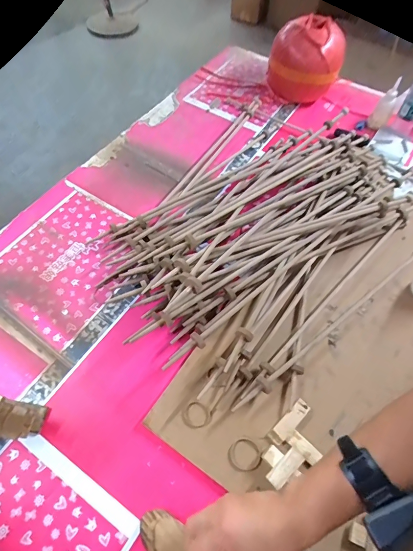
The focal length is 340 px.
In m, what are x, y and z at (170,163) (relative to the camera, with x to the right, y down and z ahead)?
(-0.098, -0.307, 0.935)

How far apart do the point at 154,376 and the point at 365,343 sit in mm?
442

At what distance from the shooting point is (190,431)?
0.62 metres

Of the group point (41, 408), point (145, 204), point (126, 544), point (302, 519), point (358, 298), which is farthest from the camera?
point (145, 204)

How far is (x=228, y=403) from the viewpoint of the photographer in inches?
25.33

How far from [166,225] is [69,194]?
0.28 meters

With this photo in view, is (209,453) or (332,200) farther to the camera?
(332,200)

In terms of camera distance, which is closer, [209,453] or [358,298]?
[209,453]

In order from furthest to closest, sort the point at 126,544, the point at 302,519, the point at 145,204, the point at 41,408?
the point at 145,204 > the point at 41,408 > the point at 126,544 > the point at 302,519

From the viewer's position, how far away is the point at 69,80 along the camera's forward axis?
1.89 metres

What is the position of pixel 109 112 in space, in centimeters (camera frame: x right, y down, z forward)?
(-52.7, -88.3, 185.5)

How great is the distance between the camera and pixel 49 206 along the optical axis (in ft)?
2.83

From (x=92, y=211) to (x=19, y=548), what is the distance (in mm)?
678

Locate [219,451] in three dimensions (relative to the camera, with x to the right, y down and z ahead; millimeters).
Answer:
(23, 313, 605)

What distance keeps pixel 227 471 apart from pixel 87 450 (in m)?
0.25

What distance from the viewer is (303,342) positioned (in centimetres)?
69.9

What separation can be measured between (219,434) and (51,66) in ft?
7.12

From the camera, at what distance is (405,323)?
0.74 meters

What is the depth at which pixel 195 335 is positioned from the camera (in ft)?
2.07

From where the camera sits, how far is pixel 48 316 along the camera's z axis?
73.4 cm

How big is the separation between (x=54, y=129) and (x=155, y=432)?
67.25 inches

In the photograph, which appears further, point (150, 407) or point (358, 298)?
point (358, 298)

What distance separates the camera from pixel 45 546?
53.8cm
